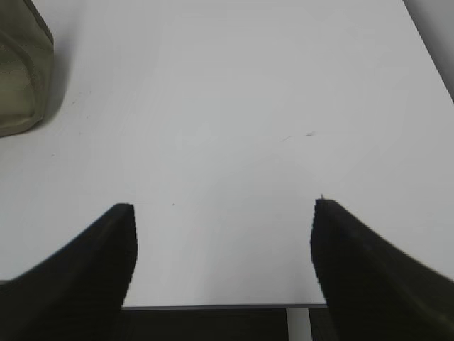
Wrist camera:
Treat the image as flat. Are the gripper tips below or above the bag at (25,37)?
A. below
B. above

A. below

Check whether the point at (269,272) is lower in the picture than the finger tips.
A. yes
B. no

A. yes

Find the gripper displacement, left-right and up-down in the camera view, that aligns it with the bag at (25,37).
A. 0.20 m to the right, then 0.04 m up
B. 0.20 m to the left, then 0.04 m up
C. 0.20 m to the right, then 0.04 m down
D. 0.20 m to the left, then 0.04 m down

B. 0.20 m to the left, then 0.04 m up

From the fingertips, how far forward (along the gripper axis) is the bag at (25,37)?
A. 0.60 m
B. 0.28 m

B. 0.28 m

